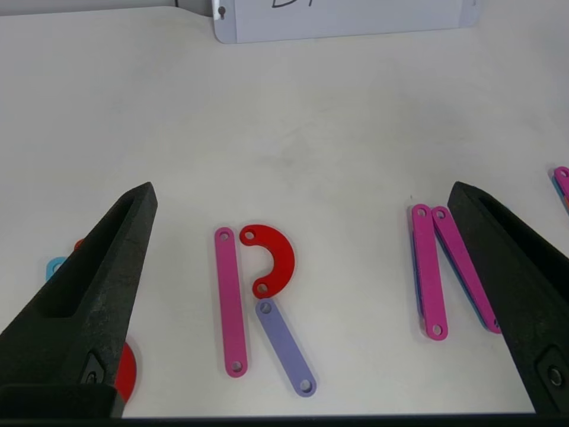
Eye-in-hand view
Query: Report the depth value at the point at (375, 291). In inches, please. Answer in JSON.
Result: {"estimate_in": 14.1}
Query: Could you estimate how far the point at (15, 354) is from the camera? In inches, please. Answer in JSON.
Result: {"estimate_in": 2.6}
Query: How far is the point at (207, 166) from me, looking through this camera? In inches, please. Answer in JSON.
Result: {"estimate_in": 15.2}
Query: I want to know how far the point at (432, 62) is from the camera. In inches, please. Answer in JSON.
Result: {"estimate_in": 19.2}
